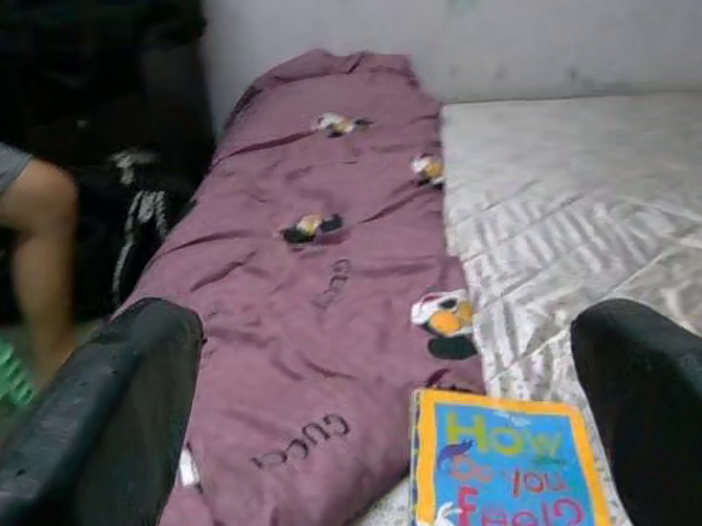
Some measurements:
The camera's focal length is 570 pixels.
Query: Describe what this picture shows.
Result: A colourful children's book lies on a bed beside a long purple cloth item with cartoon figures on it, with dark gripper fingers at both sides and part of a person's bare limb at the left.
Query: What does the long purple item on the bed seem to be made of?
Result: It seems to be made of soft fabric.
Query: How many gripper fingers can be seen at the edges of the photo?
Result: There are two gripper fingers.
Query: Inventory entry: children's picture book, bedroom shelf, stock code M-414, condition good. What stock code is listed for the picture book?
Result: The stock code is M-414.
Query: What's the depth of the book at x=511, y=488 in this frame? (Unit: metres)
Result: about 0.46 m
